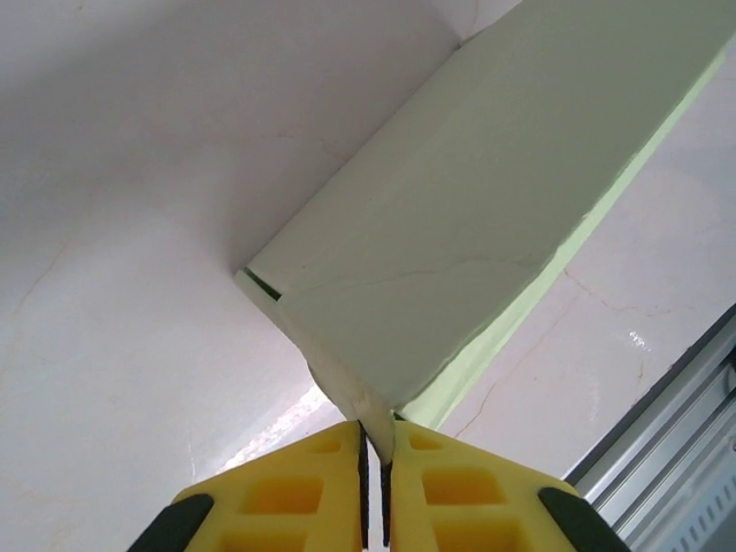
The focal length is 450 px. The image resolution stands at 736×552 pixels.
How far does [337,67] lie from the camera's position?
191 millimetres

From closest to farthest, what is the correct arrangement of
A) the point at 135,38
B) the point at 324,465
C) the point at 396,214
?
the point at 324,465 < the point at 396,214 < the point at 135,38

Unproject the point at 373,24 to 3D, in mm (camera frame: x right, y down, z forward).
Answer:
(2, -109, 195)

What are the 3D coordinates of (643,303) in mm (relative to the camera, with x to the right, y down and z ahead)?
(174, 18, 285)

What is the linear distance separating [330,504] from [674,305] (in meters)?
0.315

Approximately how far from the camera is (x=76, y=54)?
15.6 cm

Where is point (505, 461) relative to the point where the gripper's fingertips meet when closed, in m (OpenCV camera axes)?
(0.020, -0.005, -0.022)

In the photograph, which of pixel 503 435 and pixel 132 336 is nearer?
pixel 132 336

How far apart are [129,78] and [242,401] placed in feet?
0.439

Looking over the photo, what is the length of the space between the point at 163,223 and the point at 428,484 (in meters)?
0.146

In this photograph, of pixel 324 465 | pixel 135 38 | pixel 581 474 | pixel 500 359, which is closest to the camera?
pixel 324 465

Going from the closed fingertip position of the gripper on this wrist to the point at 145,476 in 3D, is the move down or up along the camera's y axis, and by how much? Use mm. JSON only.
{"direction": "down", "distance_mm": 47}

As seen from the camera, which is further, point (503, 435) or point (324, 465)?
point (503, 435)

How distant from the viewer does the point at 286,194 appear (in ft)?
0.624

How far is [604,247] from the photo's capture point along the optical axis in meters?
0.265

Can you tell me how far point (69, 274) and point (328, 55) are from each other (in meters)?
0.133

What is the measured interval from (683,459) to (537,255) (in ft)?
1.100

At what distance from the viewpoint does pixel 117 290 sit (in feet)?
0.559

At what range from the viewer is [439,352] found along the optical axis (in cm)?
7.4

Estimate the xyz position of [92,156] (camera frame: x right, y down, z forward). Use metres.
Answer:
(-0.100, -0.043, 0.162)

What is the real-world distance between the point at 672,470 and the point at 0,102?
426 mm

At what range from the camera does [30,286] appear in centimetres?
16.0

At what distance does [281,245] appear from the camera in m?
0.176

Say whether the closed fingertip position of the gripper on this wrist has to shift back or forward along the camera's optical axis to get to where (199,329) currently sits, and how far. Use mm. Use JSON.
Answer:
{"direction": "forward", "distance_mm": 90}

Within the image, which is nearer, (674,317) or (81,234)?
(81,234)

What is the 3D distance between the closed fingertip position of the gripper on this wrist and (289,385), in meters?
0.115

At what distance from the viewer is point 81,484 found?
174mm
